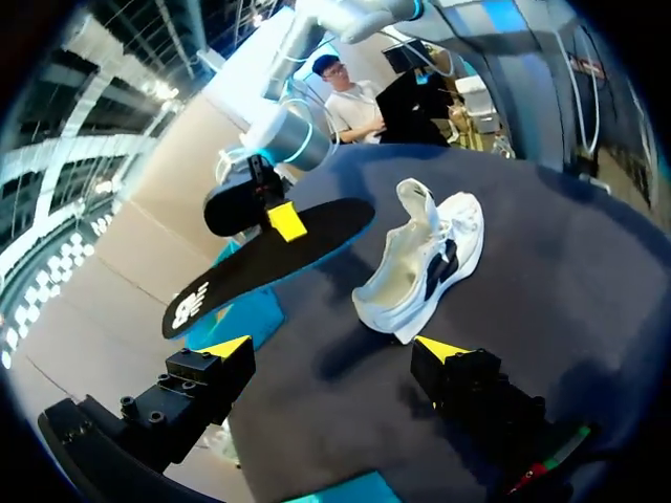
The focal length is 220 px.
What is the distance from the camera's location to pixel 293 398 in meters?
0.379

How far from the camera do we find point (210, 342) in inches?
17.62

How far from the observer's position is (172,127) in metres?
1.569

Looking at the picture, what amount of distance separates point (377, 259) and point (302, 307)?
0.700 ft

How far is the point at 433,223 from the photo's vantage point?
0.859ft

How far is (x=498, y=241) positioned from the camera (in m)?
0.304

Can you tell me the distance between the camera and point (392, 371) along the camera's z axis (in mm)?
307

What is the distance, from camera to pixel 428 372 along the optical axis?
0.280 feet

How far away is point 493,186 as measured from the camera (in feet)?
1.183

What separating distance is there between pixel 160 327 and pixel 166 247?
3.051 feet

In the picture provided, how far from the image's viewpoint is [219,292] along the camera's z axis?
17.3cm

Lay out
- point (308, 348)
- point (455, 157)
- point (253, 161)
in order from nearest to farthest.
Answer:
point (253, 161)
point (308, 348)
point (455, 157)

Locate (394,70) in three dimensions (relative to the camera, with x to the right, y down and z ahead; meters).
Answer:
(0.730, -2.225, 1.884)

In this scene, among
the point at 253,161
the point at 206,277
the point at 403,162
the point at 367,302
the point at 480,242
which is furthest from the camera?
the point at 403,162

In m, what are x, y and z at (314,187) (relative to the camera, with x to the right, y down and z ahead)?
(-0.084, -0.294, 0.906)

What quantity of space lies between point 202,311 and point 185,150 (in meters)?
2.481

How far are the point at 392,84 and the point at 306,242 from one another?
1084 millimetres

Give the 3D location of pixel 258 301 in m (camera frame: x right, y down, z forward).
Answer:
(-0.177, 0.106, 0.495)

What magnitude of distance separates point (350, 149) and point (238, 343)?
99.0 centimetres

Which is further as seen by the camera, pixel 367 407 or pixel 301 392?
pixel 301 392

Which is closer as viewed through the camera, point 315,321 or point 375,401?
point 375,401

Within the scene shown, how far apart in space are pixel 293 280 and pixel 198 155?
7.074 ft

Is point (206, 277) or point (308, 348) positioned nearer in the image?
point (206, 277)
